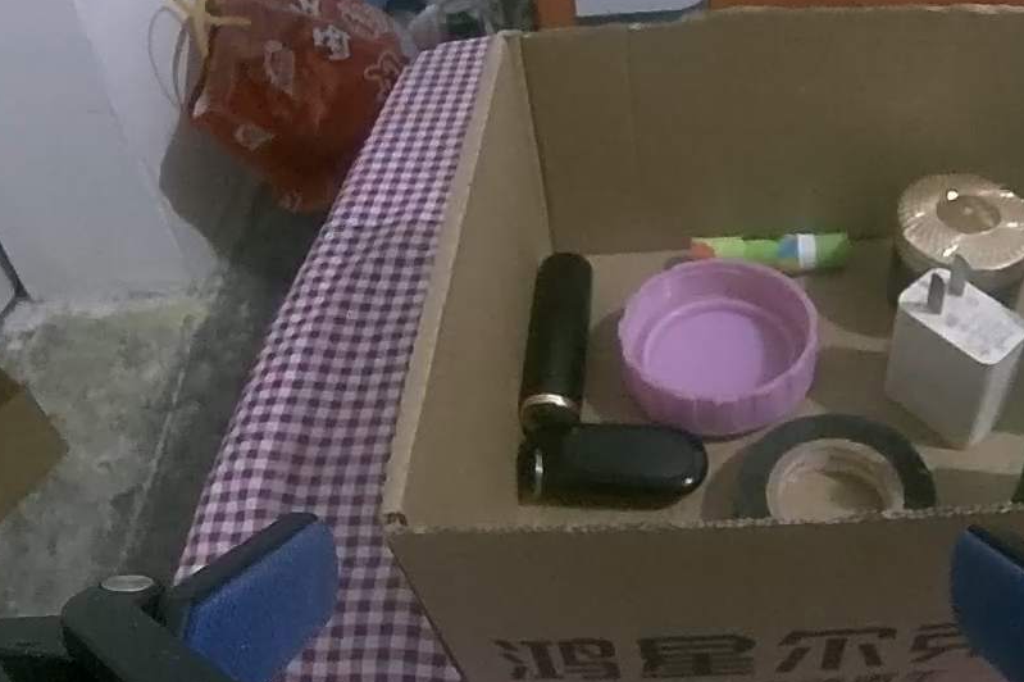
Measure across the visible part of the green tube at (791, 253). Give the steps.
True size ≈ 5.5 cm
Endpoints: (712, 256), (849, 252)
Apparent size = √((849 − 712)² + (256 − 252)²) = 137 px
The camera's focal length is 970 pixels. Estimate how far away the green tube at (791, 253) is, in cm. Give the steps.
Distance from the camera = focal length × true size ÷ apparent size = 970 × 5.5 ÷ 137 = 38.9 cm
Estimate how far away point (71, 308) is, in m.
1.096
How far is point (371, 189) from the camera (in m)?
0.458
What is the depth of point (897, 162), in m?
0.373
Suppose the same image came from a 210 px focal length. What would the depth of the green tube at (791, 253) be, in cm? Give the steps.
Distance from the camera = focal length × true size ÷ apparent size = 210 × 5.5 ÷ 137 = 8.4 cm
